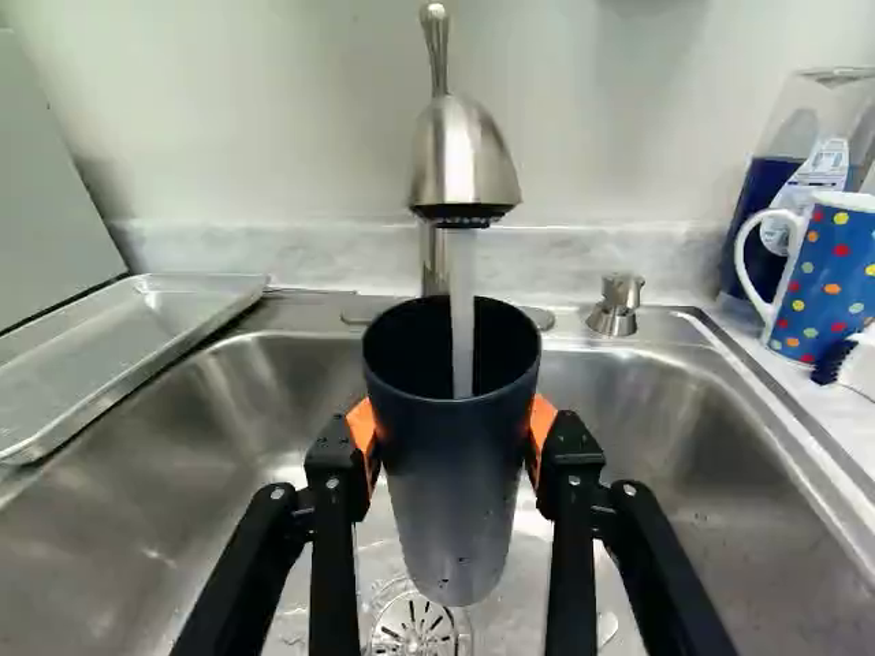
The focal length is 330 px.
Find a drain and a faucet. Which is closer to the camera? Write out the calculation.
Drain: pixel (412, 627), depth ≈ 32.7 cm
Faucet: pixel (611, 317), depth ≈ 36.6 cm
Comparison: 32.7 < 36.6
Closer: drain
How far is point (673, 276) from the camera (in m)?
0.422
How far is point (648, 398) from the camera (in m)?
0.344
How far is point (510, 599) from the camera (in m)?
0.341
